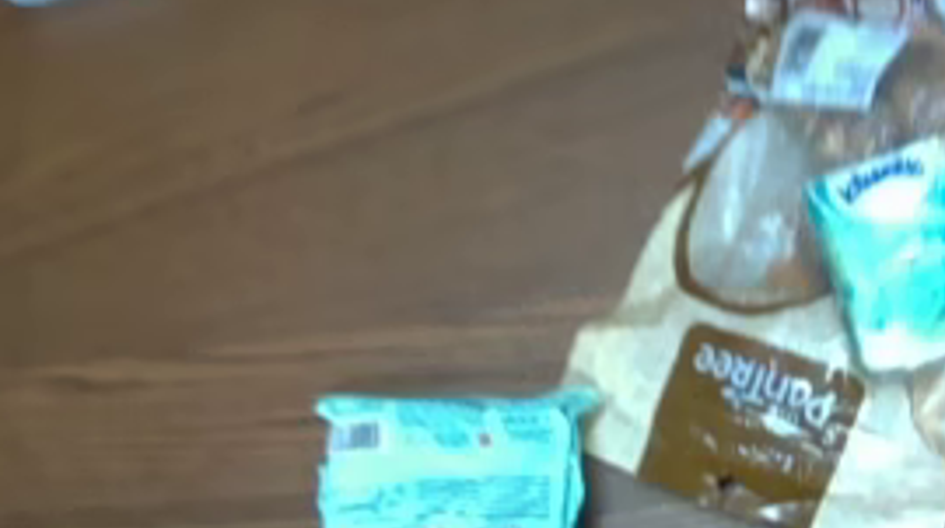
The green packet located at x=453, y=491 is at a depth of 45.9 cm.
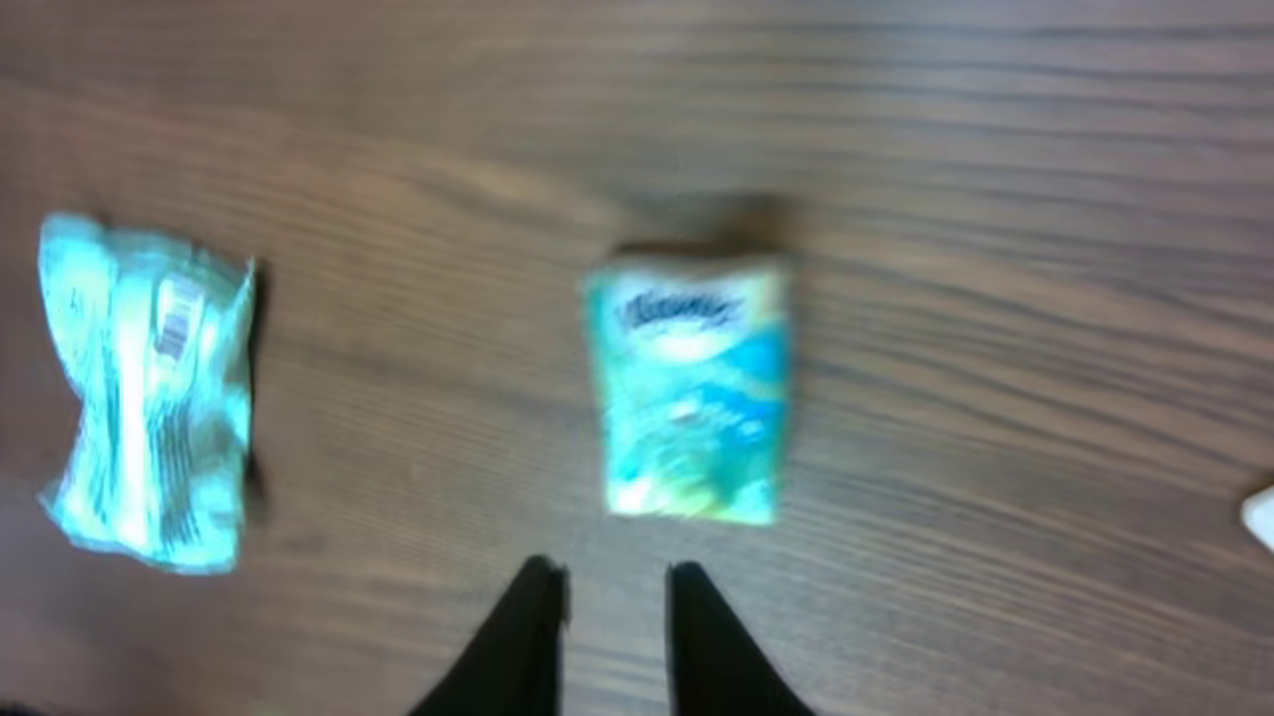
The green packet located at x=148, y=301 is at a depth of 21.5 cm.
